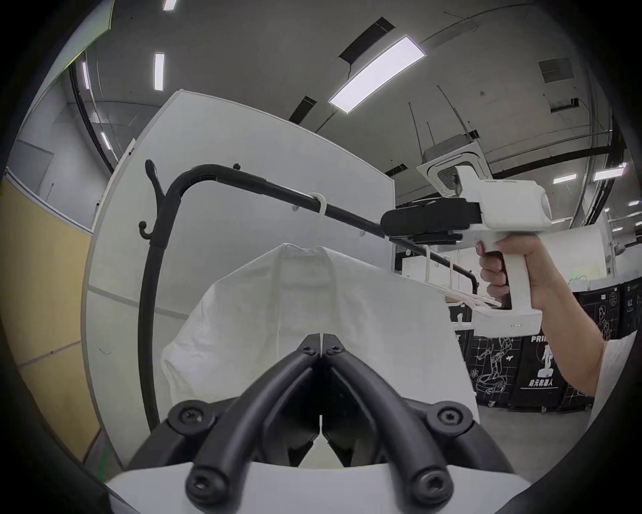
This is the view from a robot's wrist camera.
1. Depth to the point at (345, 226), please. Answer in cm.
74.9 centimeters
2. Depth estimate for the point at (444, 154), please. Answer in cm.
207.0 centimeters
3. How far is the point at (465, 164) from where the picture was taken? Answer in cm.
203.7 centimeters
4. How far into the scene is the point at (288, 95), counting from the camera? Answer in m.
3.262 meters
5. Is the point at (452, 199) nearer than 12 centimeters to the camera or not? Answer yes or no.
no
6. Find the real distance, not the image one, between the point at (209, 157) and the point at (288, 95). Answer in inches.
171.6 inches
